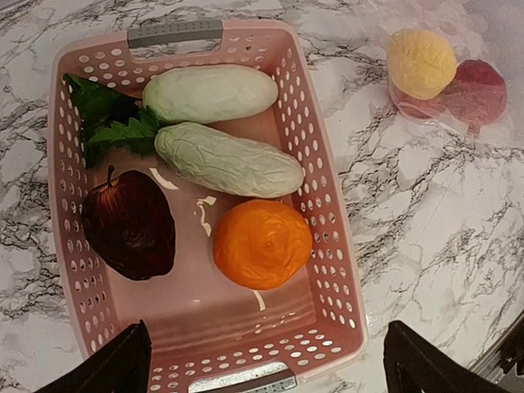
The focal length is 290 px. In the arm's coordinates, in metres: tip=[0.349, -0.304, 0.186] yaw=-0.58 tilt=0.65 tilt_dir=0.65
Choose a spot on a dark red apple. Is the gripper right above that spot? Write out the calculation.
Dark red apple: pixel (128, 219)
Where the gripper would land: (220, 281)
Error right in the picture ≈ -0.071 m
Error up in the picture ≈ 0.050 m
Picture right, in the arm's axes = (cos(yaw), sin(yaw)) = (cos(-0.58), sin(-0.58)) = (0.836, -0.548)
Picture up, in the arm's axes = (-sin(yaw), cos(yaw)) = (0.548, 0.836)
Move = error right · picture right + error up · picture up = -0.071 · (0.836, -0.548) + 0.050 · (0.548, 0.836) = (-0.032, 0.081) m
New position = tip + move = (0.349, -0.304) + (-0.032, 0.081) = (0.317, -0.223) m
Length of the move = √((-0.032)² + 0.081²) = 0.087 m
Lined up (within 0.02 m)? 0.087 ≥ 0.02, so no
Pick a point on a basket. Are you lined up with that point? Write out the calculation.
Basket: pixel (220, 334)
Where the gripper would land: (220, 281)
Error right in the picture ≈ -0.002 m
Error up in the picture ≈ -0.052 m
Picture right, in the arm's axes = (cos(yaw), sin(yaw)) = (cos(-0.58), sin(-0.58)) = (0.836, -0.548)
Picture up, in the arm's axes = (-sin(yaw), cos(yaw)) = (0.548, 0.836)
Move = error right · picture right + error up · picture up = -0.002 · (0.836, -0.548) + (-0.052) · (0.548, 0.836) = (-0.030, -0.042) m
New position = tip + move = (0.349, -0.304) + (-0.030, -0.042) = (0.319, -0.346) m
Length of the move = √((-0.030)² + (-0.042)²) = 0.052 m
Lined up (within 0.02 m)? 0.052 ≥ 0.02, so no
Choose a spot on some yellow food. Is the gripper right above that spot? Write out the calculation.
Yellow food: pixel (421, 57)
Where the gripper would land: (220, 281)
Error right in the picture ≈ 0.172 m
Error up in the picture ≈ 0.199 m
Picture right, in the arm's axes = (cos(yaw), sin(yaw)) = (cos(-0.58), sin(-0.58)) = (0.836, -0.548)
Picture up, in the arm's axes = (-sin(yaw), cos(yaw)) = (0.548, 0.836)
Move = error right · picture right + error up · picture up = 0.172 · (0.836, -0.548) + 0.199 · (0.548, 0.836) = (0.253, 0.072) m
New position = tip + move = (0.349, -0.304) + (0.253, 0.072) = (0.602, -0.232) m
Length of the move = √(0.253² + 0.072²) = 0.263 m
Lined up (within 0.02 m)? 0.263 ≥ 0.02, so no
